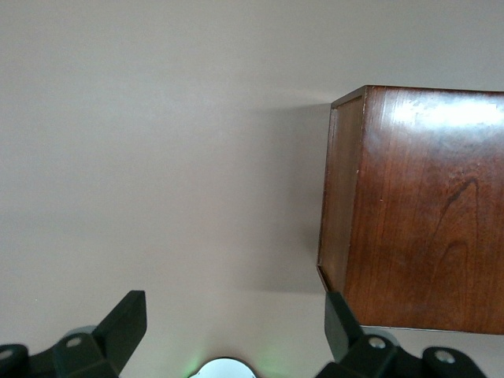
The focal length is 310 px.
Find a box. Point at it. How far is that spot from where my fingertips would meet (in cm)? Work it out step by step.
Where the fingertips would meet: pixel (235, 307), depth ≈ 16.4 cm
Box: pixel (417, 205), depth ≈ 41.7 cm
Ahead = object depth - fingertip depth = 41.7 - 16.4 = 25.3 cm
Right of the fingertips ≈ 23.5 cm
Down from the fingertips ≈ -4.5 cm
Total distance = √(ahead² + right² + down²) = √(25.3² + 23.5² + (-4.5)²) = 34.8 cm
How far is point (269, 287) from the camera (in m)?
0.668
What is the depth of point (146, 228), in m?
0.653
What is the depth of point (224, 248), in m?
0.656
